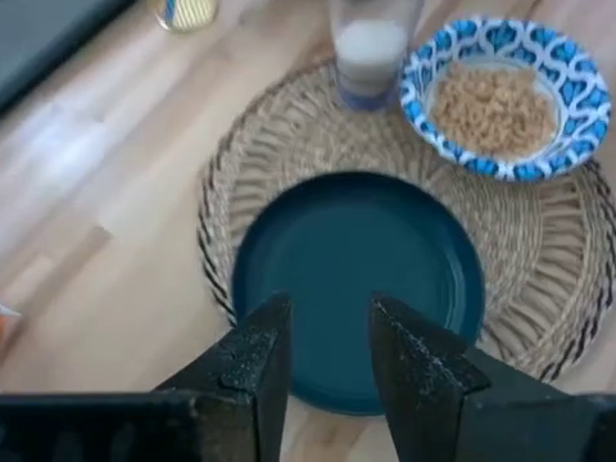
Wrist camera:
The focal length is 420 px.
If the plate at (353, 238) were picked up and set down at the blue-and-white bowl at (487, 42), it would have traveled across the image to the right.
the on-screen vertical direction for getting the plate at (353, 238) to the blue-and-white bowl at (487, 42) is up
